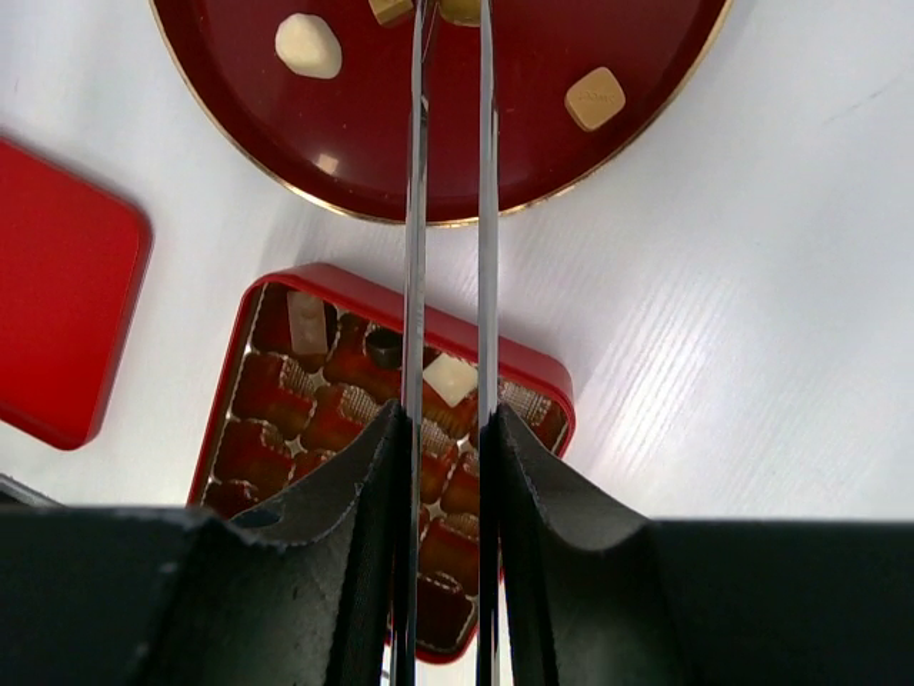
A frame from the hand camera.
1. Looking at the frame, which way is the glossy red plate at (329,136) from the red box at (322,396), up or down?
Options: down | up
up
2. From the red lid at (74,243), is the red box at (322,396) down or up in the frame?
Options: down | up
down
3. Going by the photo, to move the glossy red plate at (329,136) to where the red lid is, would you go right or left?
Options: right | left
left
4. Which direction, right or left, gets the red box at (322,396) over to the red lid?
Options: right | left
left
